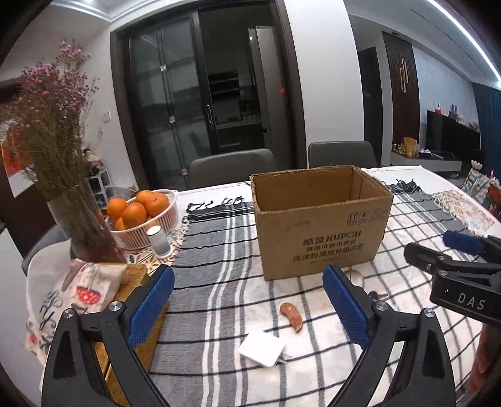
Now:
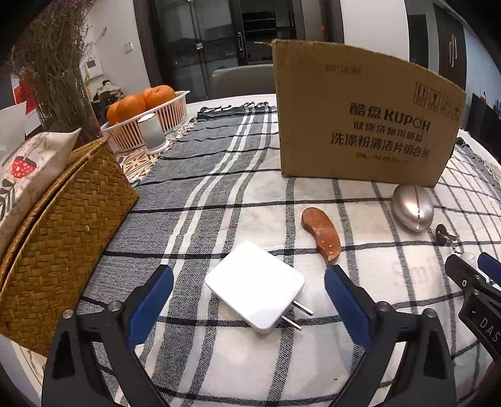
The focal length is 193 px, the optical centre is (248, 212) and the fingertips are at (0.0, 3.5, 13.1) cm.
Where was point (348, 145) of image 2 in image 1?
[304, 259]
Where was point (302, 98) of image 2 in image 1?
[273, 243]
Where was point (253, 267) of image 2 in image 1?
[260, 341]
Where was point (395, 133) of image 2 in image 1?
[335, 245]
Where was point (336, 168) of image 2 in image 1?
[298, 271]
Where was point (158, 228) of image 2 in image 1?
[194, 324]
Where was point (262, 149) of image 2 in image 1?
[248, 257]
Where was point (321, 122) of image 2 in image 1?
[286, 253]
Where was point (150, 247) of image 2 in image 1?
[193, 336]
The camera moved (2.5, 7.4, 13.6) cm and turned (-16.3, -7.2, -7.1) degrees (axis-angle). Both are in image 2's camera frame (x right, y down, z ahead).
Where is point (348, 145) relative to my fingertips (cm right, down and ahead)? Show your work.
Match in image 1: (304, 259)
Lens distortion: too large to triangulate
Estimated depth ≈ 16.9 cm
Right of the camera ≈ 10.2 cm
Down from the camera ≈ -6.8 cm
Offset = (right, down, depth) - fingertips = (10.2, -6.8, 16.9) - (0.0, 3.5, 13.1) = (10.2, -10.3, 3.8) cm
Between the fingers? no
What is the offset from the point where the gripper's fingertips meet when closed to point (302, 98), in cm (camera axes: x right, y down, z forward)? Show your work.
Match in image 1: (273, 243)
Lens distortion: too large to triangulate
Estimated depth ≈ 14.5 cm
Right of the camera ≈ 4.8 cm
Down from the camera ≈ -10.2 cm
Offset = (right, down, depth) - fingertips = (4.8, -10.2, 14.5) - (0.0, 3.5, 13.1) = (4.8, -13.7, 1.4) cm
Between the fingers? no
